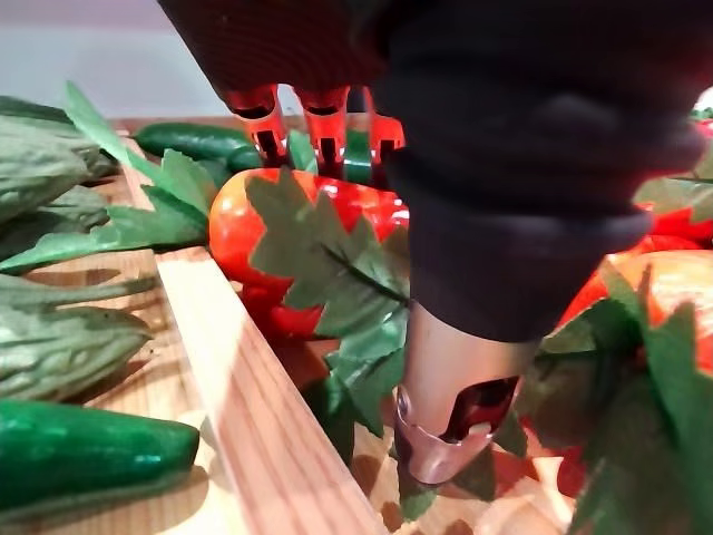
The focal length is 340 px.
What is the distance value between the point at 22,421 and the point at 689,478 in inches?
6.65

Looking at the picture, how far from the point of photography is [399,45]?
0.175 ft

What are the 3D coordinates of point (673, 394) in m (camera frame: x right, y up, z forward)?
(0.082, -0.031, 0.090)

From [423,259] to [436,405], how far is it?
0.110 ft

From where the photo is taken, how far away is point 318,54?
3.35 inches

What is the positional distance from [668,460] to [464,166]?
3.90 inches

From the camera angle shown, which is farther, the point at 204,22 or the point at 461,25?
the point at 204,22

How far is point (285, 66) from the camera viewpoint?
0.306 ft

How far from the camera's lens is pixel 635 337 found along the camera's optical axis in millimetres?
101

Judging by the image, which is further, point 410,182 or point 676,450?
point 676,450

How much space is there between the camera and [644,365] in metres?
0.102

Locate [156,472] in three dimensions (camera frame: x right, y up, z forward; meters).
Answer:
(-0.057, -0.053, 0.092)

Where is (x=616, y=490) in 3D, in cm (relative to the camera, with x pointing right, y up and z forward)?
(7.2, -6.2, 9.7)

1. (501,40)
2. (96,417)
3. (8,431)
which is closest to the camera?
(501,40)

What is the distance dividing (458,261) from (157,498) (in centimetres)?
10.8

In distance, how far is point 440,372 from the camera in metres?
0.072

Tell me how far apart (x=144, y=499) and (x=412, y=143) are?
0.396 ft

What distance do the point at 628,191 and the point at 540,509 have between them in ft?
0.362

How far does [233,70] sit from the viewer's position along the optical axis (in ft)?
0.320

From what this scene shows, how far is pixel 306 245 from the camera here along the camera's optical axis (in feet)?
0.387

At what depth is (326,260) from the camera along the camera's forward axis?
4.72 inches

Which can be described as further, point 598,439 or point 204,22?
point 598,439

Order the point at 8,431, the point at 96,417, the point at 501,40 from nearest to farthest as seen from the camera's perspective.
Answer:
the point at 501,40
the point at 8,431
the point at 96,417
